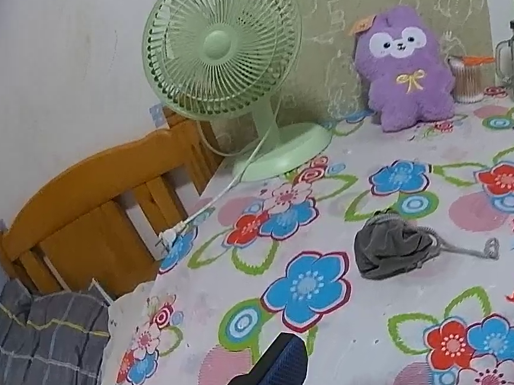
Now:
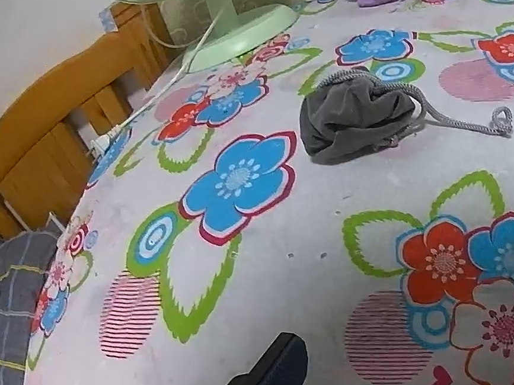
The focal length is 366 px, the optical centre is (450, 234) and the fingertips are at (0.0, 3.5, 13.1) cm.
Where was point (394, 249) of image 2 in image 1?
[422, 337]
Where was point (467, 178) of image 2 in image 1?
[468, 291]
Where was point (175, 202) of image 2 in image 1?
[257, 298]
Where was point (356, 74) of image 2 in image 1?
[391, 218]
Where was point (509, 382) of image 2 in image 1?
out of view
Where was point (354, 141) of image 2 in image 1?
[393, 265]
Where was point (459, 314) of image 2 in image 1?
[461, 375]
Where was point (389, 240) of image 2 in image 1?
[418, 331]
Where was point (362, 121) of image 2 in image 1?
[398, 253]
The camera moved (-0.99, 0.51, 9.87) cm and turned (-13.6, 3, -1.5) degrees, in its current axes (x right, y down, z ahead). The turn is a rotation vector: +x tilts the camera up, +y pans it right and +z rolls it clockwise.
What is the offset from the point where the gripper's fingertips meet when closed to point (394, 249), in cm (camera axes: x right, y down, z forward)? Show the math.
Same point in image 1: (422, 337)
Lens distortion: small
Without the rotation = (422, 337) rotated by (13.6, -3, 1.5) degrees = (402, 247)
Shift in x = 402 - 394 = 8 px, too small to triangulate
Estimated depth ≈ 15.6 cm
Right of the camera = (x - centre x) · depth / focal length = (394 - 450) · 15.6 / 366 = -2.4 cm
Down from the camera = (y - centre y) · depth / focal length = (249 - 234) · 15.6 / 366 = 0.6 cm
From the fingertips = (right, down, depth) - fingertips = (-2.4, 0.6, 15.6) - (0.0, 3.5, 13.1) = (-2.4, -2.9, 2.5) cm
If I closed now, would that point be between the fingertips? no
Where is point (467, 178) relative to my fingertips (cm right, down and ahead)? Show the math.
Same point in image 1: (468, 291)
Lens distortion: small
Without the rotation = (468, 291) rotated by (13.6, -3, 1.5) degrees = (448, 204)
Shift in y = 204 - 178 = 26 px
Pixels from centre = 204 - 234 = -30 px
Depth = (focal length · move down - pixels from centre · move ahead) / shift = (366 · 0.51 - (-30) · 9.87) / 26 = (186.66 - (-296.1)) / 26 = 482.76 / 26 = 18.6 cm
Right of the camera = (x - centre x) · depth / focal length = (467 - 450) · 18.6 / 366 = 0.9 cm
Down from the camera = (y - centre y) · depth / focal length = (178 - 234) · 18.6 / 366 = -2.8 cm
From the fingertips = (right, down, depth) - fingertips = (0.9, -2.8, 18.6) - (0.0, 3.5, 13.1) = (0.9, -6.3, 5.5) cm
If I closed now, would that point be between the fingertips? no
